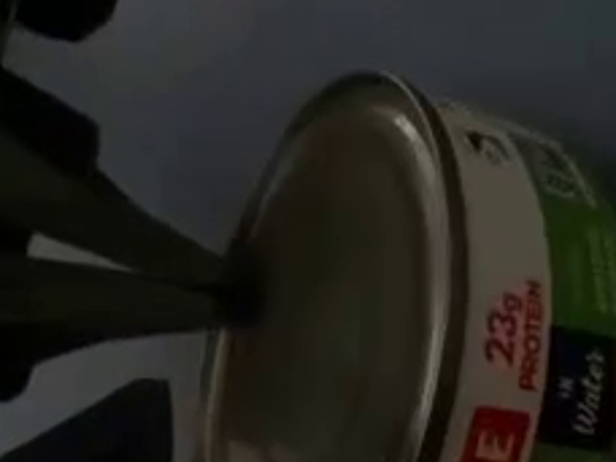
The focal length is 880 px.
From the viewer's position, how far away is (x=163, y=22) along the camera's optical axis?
1.011 feet

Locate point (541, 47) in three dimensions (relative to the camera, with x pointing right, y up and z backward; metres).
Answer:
(0.043, 0.033, -0.160)

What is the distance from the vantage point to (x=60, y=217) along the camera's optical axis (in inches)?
7.13

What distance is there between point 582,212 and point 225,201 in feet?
0.449

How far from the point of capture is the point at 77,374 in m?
0.314

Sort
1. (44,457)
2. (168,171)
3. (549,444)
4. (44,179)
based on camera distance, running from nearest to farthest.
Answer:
(44,457) < (549,444) < (44,179) < (168,171)

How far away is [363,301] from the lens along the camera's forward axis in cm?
13.1

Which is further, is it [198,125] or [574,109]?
[198,125]

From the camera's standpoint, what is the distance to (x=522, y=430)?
0.372 ft

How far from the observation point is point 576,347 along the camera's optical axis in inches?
4.58

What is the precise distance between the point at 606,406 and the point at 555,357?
1.1 centimetres

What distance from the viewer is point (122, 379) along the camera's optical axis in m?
0.282

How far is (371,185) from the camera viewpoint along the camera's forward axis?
13.5 cm

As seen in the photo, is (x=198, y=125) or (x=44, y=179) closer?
(x=44, y=179)

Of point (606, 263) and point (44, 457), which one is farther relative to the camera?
point (606, 263)

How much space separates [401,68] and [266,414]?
0.279 feet

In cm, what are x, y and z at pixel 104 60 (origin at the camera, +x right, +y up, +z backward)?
(-8.0, 6.7, -35.1)

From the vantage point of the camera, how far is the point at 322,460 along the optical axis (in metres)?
0.130

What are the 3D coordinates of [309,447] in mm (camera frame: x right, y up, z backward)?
(0, -33, -134)

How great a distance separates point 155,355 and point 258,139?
0.076 metres

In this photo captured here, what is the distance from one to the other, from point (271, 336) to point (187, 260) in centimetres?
3.5

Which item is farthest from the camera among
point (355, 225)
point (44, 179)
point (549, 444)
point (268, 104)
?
point (268, 104)

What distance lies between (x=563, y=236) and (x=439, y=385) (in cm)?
2.9
